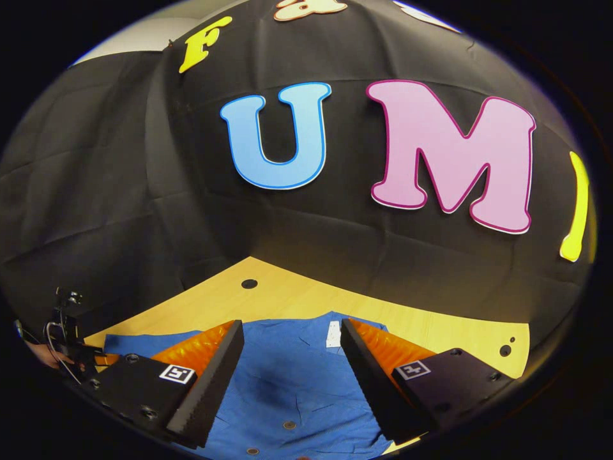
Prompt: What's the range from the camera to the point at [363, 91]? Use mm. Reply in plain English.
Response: The point at [363, 91] sits 324 mm from the camera.

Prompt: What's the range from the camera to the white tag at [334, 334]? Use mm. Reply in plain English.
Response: The white tag at [334, 334] sits 442 mm from the camera.

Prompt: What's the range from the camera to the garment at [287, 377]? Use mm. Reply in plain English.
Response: The garment at [287, 377] sits 310 mm from the camera.

